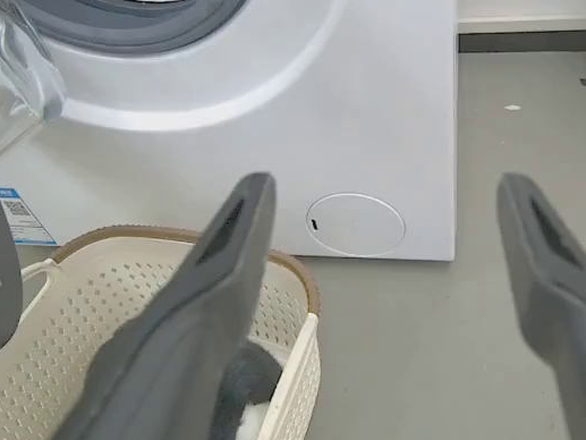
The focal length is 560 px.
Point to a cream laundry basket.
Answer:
(128, 301)

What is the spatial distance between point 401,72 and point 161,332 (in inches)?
16.70

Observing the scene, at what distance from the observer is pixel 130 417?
0.067 meters

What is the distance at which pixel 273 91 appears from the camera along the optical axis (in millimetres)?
514

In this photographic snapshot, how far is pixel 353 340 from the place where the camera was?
2.089 feet

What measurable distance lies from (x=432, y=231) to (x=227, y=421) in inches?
11.20

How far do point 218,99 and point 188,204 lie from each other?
156 millimetres

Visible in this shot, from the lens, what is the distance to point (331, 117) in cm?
51.7

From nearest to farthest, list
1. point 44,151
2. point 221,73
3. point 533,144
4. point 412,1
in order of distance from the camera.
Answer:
1. point 412,1
2. point 221,73
3. point 44,151
4. point 533,144

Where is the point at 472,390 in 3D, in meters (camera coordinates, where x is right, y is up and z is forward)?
(0.183, -0.175, 0.570)

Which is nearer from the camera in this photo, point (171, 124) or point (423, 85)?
point (423, 85)

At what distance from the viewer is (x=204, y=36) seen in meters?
0.510

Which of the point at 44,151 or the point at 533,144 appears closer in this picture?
the point at 44,151

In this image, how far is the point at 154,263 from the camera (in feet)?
2.075

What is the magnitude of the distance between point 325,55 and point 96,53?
9.28 inches

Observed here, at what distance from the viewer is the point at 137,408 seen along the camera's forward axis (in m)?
0.068

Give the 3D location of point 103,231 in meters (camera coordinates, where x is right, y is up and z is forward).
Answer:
(-0.195, -0.010, 0.614)

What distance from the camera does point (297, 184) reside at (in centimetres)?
59.6
